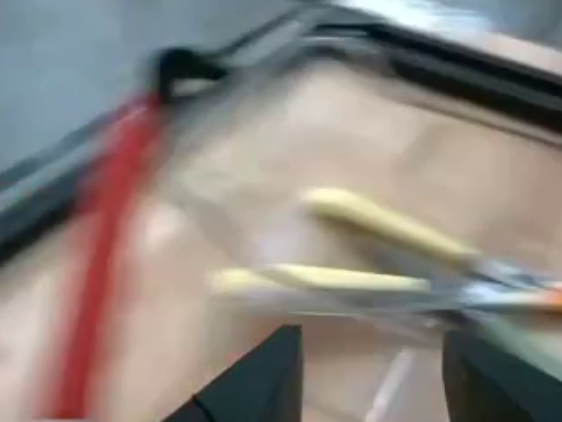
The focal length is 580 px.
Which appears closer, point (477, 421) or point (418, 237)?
point (477, 421)

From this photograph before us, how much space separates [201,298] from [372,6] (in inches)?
17.30

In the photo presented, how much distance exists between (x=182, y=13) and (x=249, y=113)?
8.480 feet

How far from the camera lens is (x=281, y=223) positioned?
0.368 meters

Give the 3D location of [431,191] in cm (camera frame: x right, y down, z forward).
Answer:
(10.6, -1.4, 40.3)

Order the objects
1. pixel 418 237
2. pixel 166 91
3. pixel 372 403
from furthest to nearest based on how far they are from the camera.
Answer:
pixel 166 91
pixel 418 237
pixel 372 403

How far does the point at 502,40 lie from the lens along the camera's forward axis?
594mm

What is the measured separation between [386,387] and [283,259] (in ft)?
0.333

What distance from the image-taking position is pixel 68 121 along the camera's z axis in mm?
2122

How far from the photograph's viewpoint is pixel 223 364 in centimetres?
28.5

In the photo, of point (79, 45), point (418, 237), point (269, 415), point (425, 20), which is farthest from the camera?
point (79, 45)

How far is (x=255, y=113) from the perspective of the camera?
469 millimetres

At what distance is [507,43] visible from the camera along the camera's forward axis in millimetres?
588

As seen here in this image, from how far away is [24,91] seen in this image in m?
2.271

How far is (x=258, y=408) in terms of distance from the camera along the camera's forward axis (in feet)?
0.234

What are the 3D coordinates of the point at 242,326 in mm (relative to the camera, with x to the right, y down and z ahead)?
(-20, 61, 302)

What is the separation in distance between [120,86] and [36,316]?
2142mm

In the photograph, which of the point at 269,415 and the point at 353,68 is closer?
the point at 269,415

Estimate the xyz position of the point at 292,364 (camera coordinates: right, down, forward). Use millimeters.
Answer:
(2, 24, 88)

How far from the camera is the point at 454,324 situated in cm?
30.8

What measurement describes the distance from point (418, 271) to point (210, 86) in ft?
0.760

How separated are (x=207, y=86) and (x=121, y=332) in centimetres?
23.4

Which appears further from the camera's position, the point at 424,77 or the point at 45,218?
the point at 424,77
